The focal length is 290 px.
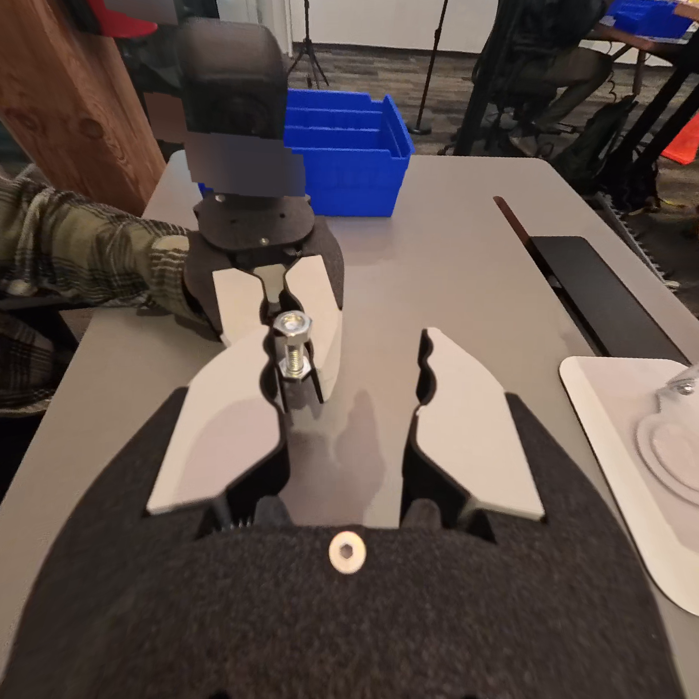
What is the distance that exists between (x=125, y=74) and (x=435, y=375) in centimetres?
88.0

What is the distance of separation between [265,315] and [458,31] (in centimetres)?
552.3

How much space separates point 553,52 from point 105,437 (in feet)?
8.34

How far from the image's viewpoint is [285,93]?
13.4cm

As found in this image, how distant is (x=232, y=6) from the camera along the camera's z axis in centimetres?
318.6

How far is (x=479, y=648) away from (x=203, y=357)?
326 millimetres

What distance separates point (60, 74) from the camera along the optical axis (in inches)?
18.49

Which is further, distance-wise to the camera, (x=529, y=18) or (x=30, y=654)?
(x=529, y=18)

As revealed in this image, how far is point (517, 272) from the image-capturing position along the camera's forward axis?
42.3 cm

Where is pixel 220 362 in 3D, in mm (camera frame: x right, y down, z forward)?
(-44, 4, 100)

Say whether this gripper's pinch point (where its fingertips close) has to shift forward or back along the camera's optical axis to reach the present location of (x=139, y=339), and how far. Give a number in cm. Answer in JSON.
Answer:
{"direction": "forward", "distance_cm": 17.8}

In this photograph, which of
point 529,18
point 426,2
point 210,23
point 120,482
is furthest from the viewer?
point 426,2

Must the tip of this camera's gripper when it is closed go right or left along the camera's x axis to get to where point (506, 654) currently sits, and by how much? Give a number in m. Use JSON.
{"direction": "right", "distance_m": 0.021}

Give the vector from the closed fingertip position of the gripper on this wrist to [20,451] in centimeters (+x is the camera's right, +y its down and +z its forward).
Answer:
(-34.6, 11.7, 16.5)

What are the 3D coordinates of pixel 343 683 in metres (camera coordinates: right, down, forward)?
(-0.001, 0.042, 0.037)

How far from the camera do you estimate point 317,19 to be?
11.517ft

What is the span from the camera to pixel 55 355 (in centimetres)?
38.0

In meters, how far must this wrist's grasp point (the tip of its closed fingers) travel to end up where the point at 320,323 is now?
0.04

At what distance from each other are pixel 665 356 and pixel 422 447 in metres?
0.46

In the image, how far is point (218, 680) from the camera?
0.121 ft

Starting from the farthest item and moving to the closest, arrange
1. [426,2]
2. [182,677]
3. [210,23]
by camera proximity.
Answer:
[426,2], [210,23], [182,677]

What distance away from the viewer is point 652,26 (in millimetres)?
1436

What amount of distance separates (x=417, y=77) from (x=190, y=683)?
4650 mm

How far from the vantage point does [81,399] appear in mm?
280

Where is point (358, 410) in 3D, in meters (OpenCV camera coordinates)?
(0.009, 0.061, 0.292)

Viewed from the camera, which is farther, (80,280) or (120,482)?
(80,280)

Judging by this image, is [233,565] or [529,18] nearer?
[233,565]
